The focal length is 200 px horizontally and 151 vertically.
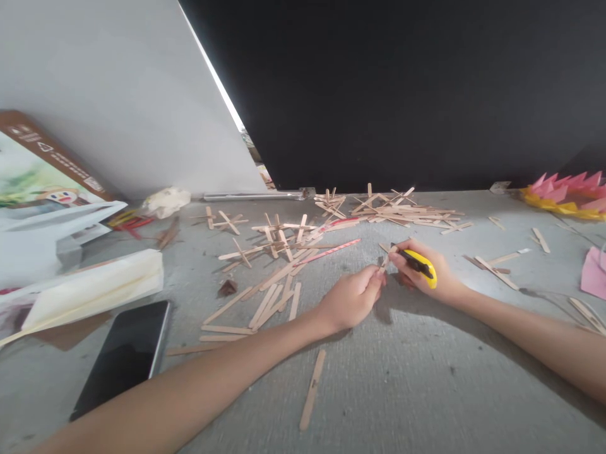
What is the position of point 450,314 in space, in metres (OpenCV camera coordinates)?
(0.229, 0.183, 0.272)

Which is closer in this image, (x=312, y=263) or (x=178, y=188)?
(x=312, y=263)

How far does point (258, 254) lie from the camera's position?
18.67 inches

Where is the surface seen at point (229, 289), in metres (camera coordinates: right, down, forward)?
(-0.127, 0.151, 0.405)

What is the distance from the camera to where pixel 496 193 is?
47.8cm

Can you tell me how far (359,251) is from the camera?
1.361 ft

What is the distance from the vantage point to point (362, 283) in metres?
0.284

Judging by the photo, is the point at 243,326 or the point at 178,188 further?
the point at 178,188

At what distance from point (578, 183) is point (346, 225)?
24.84 inches

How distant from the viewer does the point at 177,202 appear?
688mm

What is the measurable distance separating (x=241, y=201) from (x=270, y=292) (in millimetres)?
412

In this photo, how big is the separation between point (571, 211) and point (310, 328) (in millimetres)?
676

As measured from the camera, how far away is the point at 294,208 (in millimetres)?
590

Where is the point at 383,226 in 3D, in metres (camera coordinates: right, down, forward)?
(0.196, -0.002, 0.461)

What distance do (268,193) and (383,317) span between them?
1.693ft

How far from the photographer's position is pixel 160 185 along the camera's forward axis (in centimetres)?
69.8

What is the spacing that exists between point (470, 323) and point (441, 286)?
0.321 feet

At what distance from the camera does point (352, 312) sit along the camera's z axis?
0.265 m

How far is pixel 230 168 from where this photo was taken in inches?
23.64

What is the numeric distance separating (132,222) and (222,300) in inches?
18.84

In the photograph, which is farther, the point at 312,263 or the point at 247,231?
the point at 247,231
